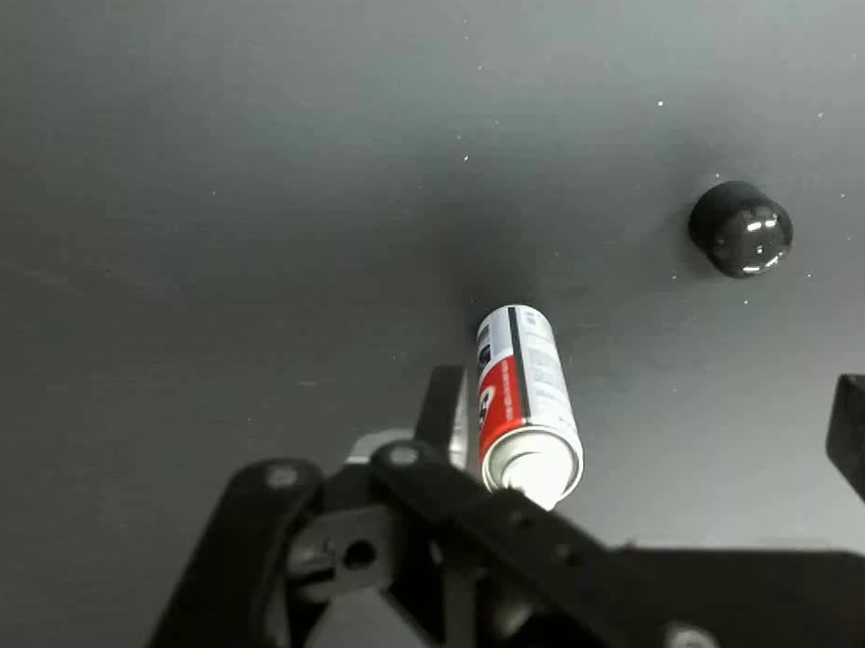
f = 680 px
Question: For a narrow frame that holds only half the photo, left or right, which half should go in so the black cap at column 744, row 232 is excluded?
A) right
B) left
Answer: B)

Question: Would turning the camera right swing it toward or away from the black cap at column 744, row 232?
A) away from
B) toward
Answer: B)

